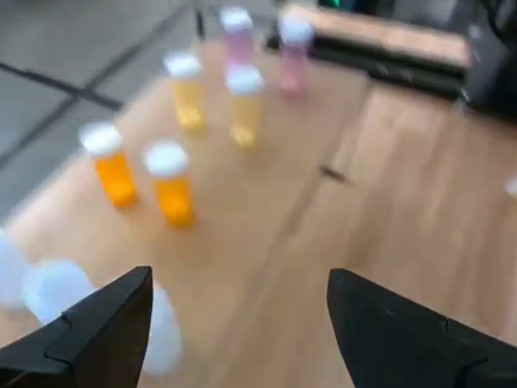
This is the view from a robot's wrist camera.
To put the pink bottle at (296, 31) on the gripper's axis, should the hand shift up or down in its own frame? up
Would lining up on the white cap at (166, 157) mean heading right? nope
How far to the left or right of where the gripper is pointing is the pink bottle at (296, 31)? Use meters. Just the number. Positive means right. 0.062
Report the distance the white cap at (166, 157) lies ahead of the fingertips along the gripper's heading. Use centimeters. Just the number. 15.1
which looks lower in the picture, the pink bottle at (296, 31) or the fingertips the fingertips
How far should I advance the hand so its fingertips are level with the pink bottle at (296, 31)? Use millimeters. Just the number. 276
